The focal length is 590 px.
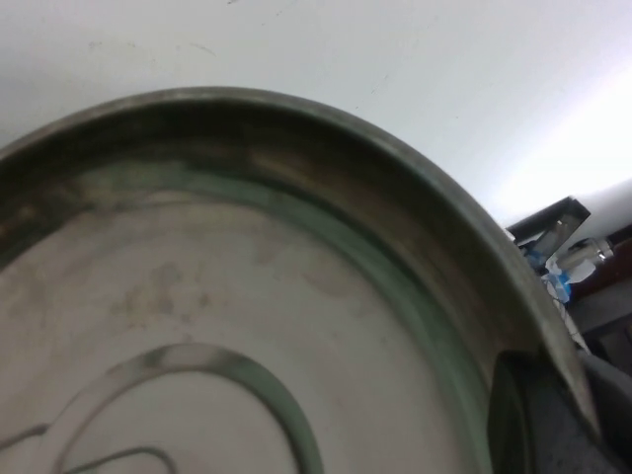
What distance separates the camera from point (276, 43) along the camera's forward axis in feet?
1.324

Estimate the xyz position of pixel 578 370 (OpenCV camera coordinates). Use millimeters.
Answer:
(45, 21, 101)

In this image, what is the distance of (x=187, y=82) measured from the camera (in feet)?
1.318

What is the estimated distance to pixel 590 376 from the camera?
99mm

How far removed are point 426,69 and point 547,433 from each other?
18.48 inches

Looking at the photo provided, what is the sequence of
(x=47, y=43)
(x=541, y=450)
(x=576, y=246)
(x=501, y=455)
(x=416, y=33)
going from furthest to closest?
(x=576, y=246) → (x=416, y=33) → (x=47, y=43) → (x=501, y=455) → (x=541, y=450)

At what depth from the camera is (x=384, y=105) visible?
540 millimetres

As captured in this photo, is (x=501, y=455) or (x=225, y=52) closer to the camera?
(x=501, y=455)

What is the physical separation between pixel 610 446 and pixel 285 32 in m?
0.359

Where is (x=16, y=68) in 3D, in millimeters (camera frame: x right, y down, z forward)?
(-165, -98, 334)

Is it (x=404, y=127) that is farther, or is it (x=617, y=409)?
(x=404, y=127)

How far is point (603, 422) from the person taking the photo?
0.092 m

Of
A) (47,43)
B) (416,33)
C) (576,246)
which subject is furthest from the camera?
(576,246)

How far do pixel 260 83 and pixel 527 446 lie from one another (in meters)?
0.390

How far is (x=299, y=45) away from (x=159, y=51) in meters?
0.099

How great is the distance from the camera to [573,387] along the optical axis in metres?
0.096

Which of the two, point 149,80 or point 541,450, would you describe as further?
point 149,80

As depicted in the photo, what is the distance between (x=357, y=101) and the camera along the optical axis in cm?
51.5

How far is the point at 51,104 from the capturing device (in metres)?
0.371

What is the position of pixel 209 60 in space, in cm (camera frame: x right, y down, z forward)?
(-6.7, -12.1, 39.2)

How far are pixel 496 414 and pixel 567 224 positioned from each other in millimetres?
1320

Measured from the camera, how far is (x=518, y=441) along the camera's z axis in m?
0.092

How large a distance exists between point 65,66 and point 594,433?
13.63 inches
